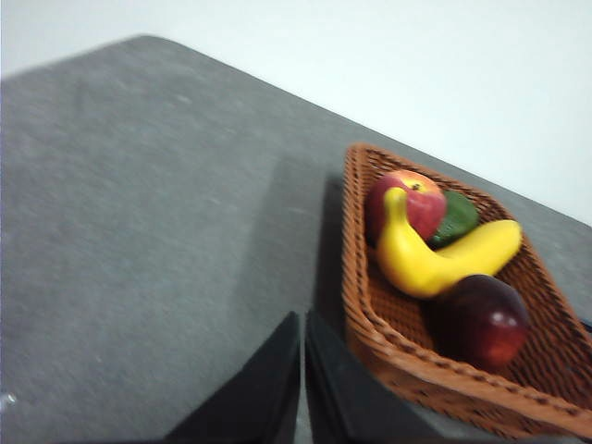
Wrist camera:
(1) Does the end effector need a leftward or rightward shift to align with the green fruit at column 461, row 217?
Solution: right
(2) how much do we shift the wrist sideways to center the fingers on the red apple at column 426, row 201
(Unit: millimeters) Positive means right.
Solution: +103
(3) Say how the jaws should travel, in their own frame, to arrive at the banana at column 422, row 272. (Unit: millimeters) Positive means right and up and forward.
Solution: (+87, -73, +174)
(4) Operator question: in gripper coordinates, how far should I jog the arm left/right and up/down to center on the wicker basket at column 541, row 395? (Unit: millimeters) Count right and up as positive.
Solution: (+128, -96)
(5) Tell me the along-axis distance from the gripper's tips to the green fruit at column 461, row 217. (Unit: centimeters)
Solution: 27.2
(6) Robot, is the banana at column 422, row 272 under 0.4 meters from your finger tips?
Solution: Yes
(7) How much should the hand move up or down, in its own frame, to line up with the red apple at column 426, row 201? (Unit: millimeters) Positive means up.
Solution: -36
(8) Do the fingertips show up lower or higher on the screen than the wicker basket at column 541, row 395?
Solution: Higher
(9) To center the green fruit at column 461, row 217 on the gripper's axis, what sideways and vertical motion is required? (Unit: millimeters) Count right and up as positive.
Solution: (+149, -65)
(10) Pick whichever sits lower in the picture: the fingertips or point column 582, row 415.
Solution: Point column 582, row 415
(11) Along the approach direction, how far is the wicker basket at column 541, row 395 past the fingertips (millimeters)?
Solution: 75
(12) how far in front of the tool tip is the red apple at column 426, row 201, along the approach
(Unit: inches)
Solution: 9.2
